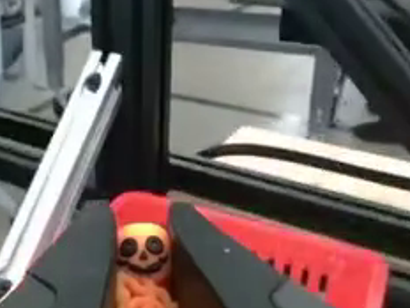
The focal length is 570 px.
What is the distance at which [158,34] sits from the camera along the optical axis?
29.1 centimetres

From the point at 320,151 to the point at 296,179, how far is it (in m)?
0.07

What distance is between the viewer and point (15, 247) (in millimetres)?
267

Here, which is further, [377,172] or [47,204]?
[377,172]

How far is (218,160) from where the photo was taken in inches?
15.67

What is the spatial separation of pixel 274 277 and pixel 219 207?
27.2 cm

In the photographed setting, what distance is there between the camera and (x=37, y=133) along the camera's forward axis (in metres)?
0.41

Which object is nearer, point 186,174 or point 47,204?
point 47,204

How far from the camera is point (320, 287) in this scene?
0.23 metres

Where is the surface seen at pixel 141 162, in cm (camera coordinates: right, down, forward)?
(-3.6, 0.4, 31.7)

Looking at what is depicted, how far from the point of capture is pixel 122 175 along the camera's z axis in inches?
12.65

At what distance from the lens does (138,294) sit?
88 mm

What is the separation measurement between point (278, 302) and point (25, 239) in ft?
0.72

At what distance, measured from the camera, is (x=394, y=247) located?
1.026 feet

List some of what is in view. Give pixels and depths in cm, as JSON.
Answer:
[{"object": "red tray", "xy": [320, 275], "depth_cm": 23.3}]

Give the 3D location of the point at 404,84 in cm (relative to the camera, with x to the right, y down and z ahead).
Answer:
(7.7, -2.9, 24.9)
